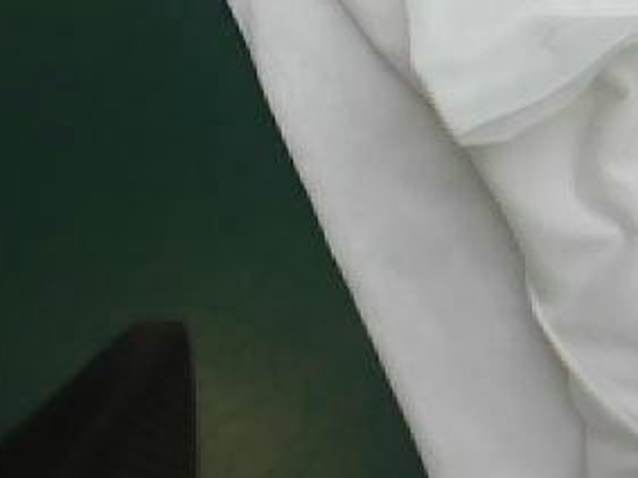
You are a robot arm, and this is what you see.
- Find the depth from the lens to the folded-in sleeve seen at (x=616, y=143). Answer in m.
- around 0.272 m
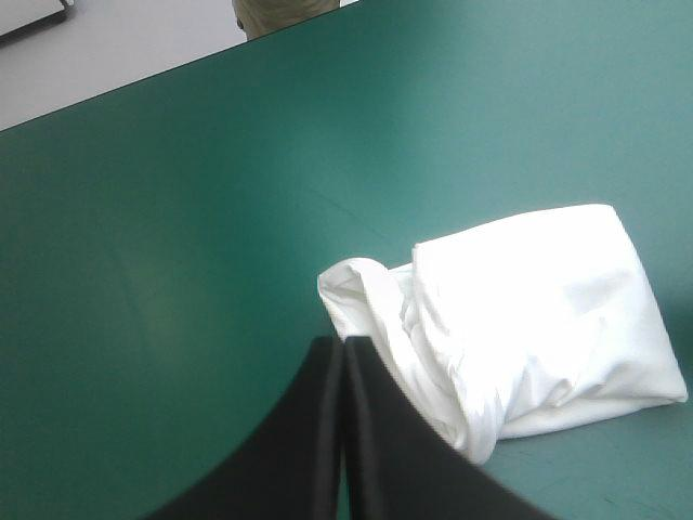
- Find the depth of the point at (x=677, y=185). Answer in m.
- around 0.459 m
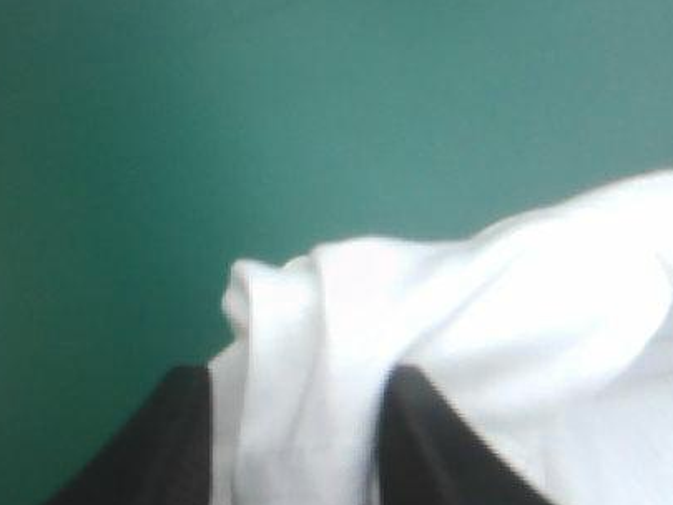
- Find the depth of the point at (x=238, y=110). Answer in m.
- around 0.276 m
